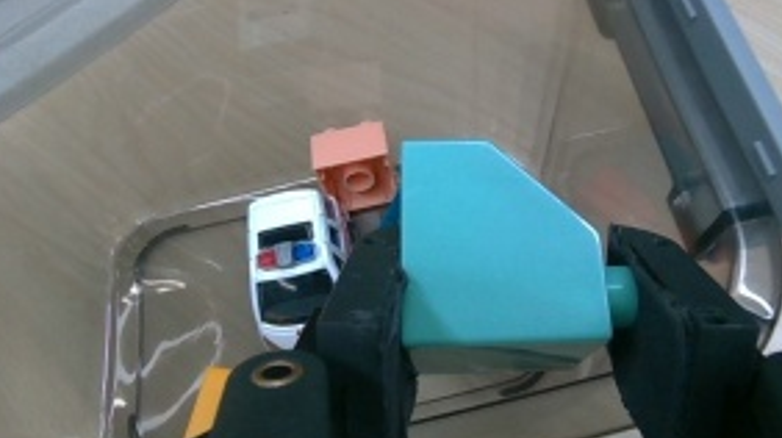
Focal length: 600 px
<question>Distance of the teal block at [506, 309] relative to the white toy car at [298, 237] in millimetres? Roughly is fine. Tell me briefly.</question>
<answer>155 mm or so.</answer>
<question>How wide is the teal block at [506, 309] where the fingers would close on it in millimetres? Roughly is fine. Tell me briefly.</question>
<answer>About 28 mm.</answer>
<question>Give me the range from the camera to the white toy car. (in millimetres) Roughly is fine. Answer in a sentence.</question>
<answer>I'd estimate 224 mm.</answer>
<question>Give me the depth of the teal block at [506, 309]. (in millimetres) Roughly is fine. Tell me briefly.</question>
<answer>84 mm.</answer>
